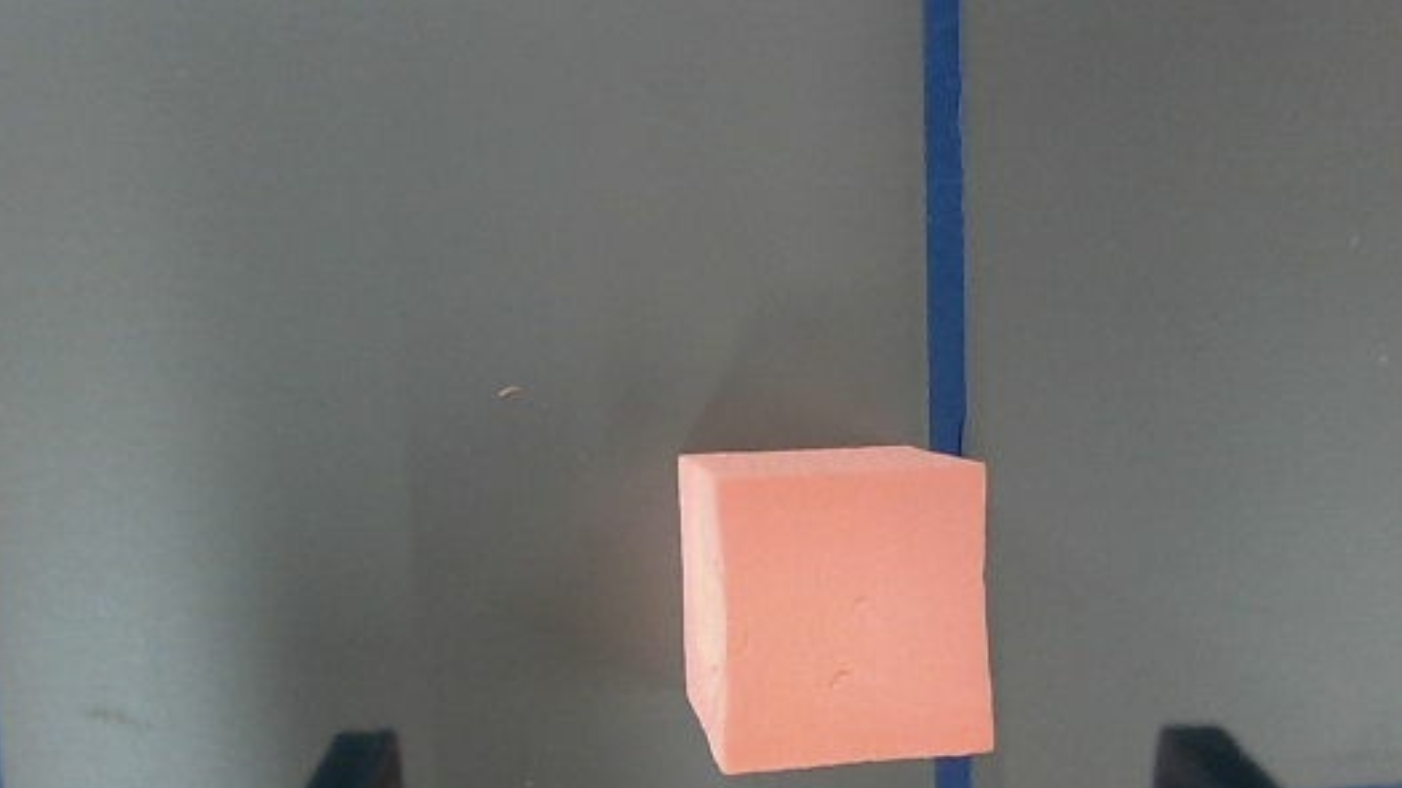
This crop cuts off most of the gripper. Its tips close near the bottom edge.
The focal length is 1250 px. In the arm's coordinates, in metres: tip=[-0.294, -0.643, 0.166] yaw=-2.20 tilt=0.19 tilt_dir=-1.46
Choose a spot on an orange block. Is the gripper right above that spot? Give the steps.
Orange block: pixel (837, 629)
Spot straight below the gripper: (656, 573)
Error right in the image ~ 0.031 m
Error up in the image ~ -0.003 m
Image right, in the arm's axes = (cos(yaw), sin(yaw)) = (cos(-2.20), sin(-2.20)) = (-0.589, -0.808)
Image up, in the arm's axes = (-sin(yaw), cos(yaw)) = (0.808, -0.589)
Move = error right * image right + error up * image up = 0.031 * (-0.589, -0.808) + (-0.003) * (0.808, -0.589) = (-0.021, -0.023) m
Target = tip + move = (-0.294, -0.643) + (-0.021, -0.023) = (-0.315, -0.666) m
Length of the move = sqrt((-0.021)**2 + (-0.023)**2) = 0.031 m
Lined up (within 0.02 m)? 0.031 >= 0.02, so no
